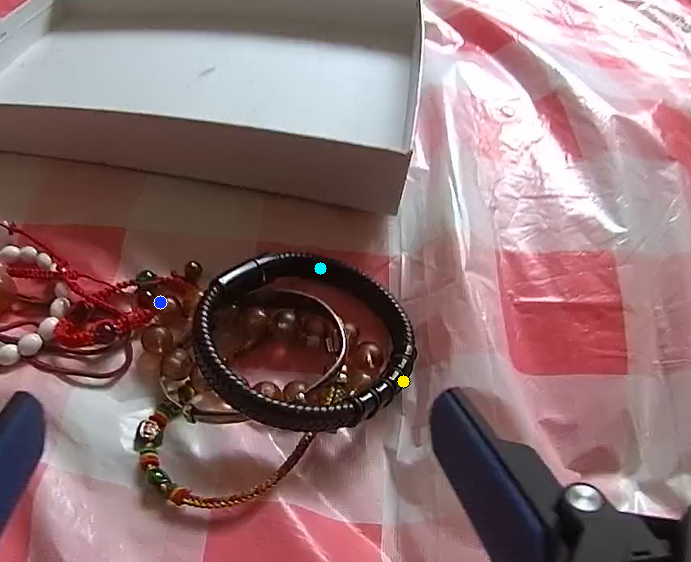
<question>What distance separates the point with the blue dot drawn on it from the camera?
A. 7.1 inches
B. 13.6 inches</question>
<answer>A</answer>
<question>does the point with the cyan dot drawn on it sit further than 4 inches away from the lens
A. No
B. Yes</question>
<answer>B</answer>
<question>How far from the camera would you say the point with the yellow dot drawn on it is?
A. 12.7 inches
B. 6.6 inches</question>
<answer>B</answer>
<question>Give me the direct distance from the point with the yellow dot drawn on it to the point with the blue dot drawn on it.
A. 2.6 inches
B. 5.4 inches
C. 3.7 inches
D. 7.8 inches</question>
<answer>C</answer>
